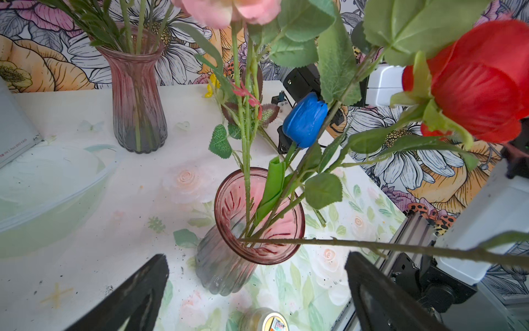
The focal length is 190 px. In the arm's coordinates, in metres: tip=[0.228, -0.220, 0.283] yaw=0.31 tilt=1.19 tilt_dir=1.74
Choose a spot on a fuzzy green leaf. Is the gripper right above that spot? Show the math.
Fuzzy green leaf: at (293, 54)
Spot straight below the gripper: (202, 306)
Gap right in the image ≈ 0.011 m
Gap up in the image ≈ 0.129 m
Image right, in the arm's axes = (cos(yaw), sin(yaw)) = (cos(0.31), sin(0.31)) = (0.952, 0.305)
Image up, in the arm's axes = (-sin(yaw), cos(yaw)) = (-0.305, 0.952)
Move = gap right × image right + gap up × image up = 0.011 × (0.952, 0.305) + 0.129 × (-0.305, 0.952) = (-0.029, 0.126) m
Goal = tip + move = (0.228, -0.220) + (-0.029, 0.126) = (0.199, -0.094) m
Length of the move = √((-0.029)² + 0.126²) = 0.129 m
Lined up (within 0.02 m)? 0.129 ≥ 0.02, so no
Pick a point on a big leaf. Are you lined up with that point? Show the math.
Big leaf: at (410, 26)
Spot straight below the gripper: (202, 306)
Gap right in the image ≈ 0.077 m
Gap up in the image ≈ 0.121 m
Image right, in the arm's axes = (cos(yaw), sin(yaw)) = (cos(0.31), sin(0.31)) = (0.952, 0.305)
Image up, in the arm's axes = (-sin(yaw), cos(yaw)) = (-0.305, 0.952)
Move = gap right × image right + gap up × image up = 0.077 × (0.952, 0.305) + 0.121 × (-0.305, 0.952) = (0.036, 0.139) m
Goal = tip + move = (0.228, -0.220) + (0.036, 0.139) = (0.264, -0.081) m
Length of the move = √(0.036² + 0.139²) = 0.144 m
Lined up (within 0.02 m)? 0.144 ≥ 0.02, so no
